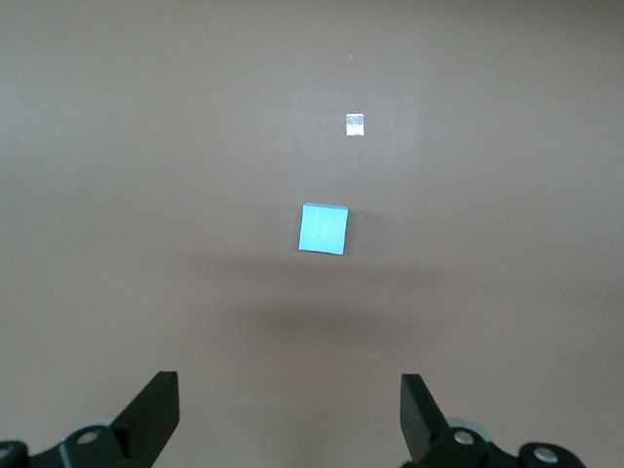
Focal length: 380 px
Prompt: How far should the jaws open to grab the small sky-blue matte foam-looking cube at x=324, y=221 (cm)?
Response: 5.9 cm

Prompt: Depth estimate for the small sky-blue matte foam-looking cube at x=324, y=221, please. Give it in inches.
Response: 20.0 in

